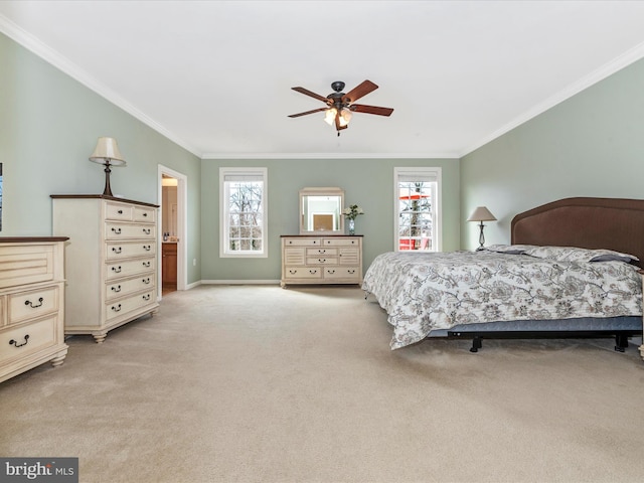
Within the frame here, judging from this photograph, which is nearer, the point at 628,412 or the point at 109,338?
the point at 628,412

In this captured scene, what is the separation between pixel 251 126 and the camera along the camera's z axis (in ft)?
15.9

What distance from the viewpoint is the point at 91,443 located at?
1.48 metres

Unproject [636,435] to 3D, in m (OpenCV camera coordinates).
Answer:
(1.44, 0.89, 1.53)

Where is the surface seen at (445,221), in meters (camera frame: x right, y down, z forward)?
(2.40, -0.38, 6.52)

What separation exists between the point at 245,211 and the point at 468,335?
4.89m

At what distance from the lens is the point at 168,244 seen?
6.42 m

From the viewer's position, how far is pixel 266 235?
648 centimetres

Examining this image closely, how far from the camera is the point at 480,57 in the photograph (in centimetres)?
301

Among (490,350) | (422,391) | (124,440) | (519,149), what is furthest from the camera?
(519,149)

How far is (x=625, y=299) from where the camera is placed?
255 cm

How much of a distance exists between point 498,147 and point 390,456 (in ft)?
16.4

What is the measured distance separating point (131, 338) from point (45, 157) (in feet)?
5.61

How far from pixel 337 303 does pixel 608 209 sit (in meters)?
3.07

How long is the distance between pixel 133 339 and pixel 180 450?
189 cm

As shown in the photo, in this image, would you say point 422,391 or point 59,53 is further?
point 59,53

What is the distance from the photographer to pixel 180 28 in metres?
2.54

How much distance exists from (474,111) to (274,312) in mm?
3594

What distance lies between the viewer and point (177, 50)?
2.84 m

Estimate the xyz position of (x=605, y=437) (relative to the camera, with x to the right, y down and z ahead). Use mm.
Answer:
(1284, 887, 1518)

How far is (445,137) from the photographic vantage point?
17.8 ft

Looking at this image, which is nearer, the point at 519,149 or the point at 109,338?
the point at 109,338

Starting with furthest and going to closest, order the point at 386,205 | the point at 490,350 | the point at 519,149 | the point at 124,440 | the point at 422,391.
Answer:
the point at 386,205 > the point at 519,149 > the point at 490,350 > the point at 422,391 > the point at 124,440
